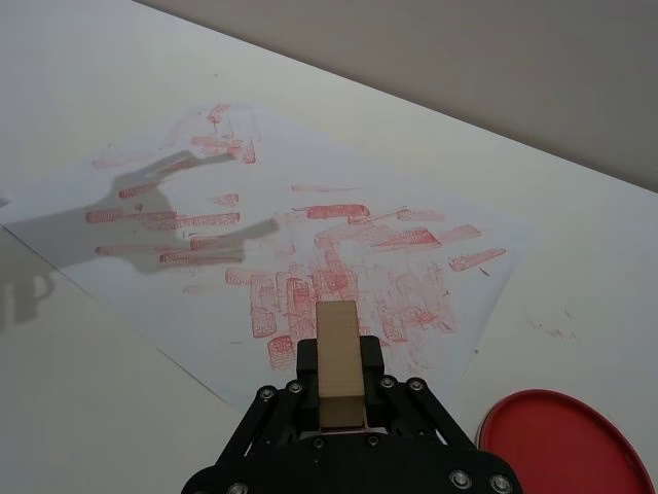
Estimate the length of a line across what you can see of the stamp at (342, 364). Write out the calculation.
True size ≈ 1.7 cm
Edge pixels: (316, 366), (361, 364)
Apparent size = √((361 − 316)² + (366 − 364)²) = 45 px
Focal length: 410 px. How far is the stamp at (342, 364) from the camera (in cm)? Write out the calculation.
Depth = focal length × true size / apparent size = 410 × 1.7 / 45 = 15.5 cm
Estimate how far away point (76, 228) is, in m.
0.246
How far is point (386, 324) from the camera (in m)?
0.212
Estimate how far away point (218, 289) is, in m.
0.220
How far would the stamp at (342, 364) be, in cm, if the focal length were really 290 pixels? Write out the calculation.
Depth = focal length × true size / apparent size = 290 × 1.7 / 45 = 11.0 cm
